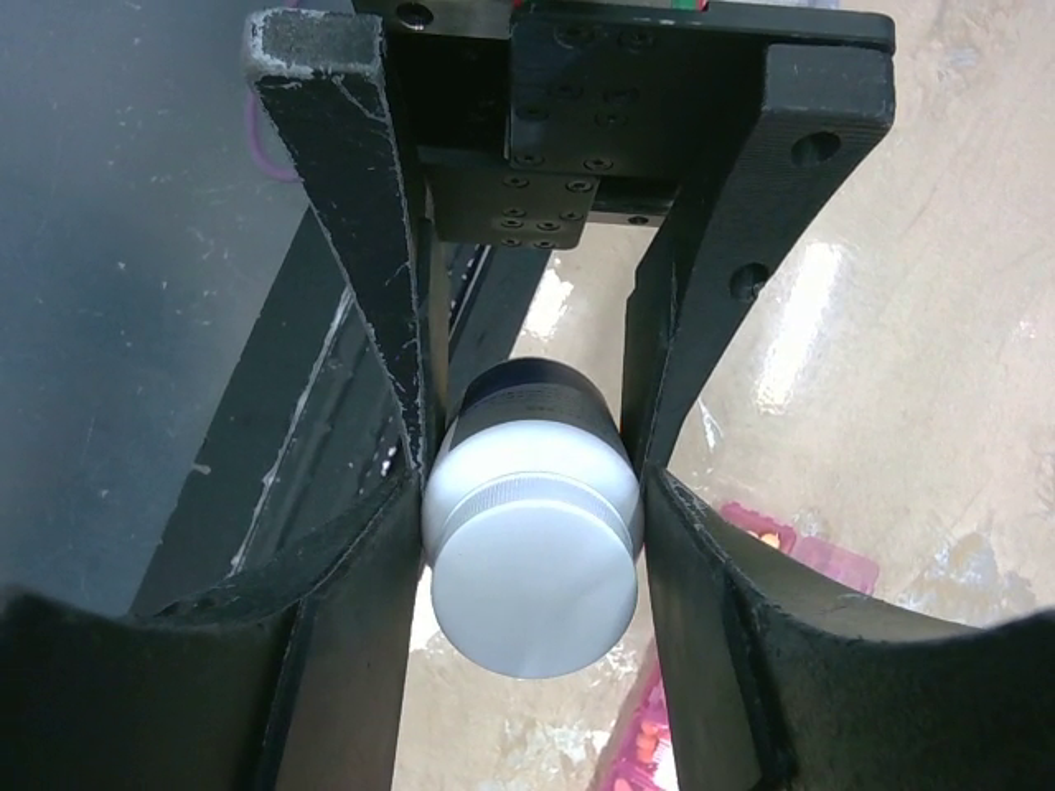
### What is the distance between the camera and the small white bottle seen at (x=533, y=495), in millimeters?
118 millimeters.

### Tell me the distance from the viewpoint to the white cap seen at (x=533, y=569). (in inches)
4.7 inches.

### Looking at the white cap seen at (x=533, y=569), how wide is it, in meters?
0.037 meters.

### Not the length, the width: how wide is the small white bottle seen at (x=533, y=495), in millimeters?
46 millimeters.

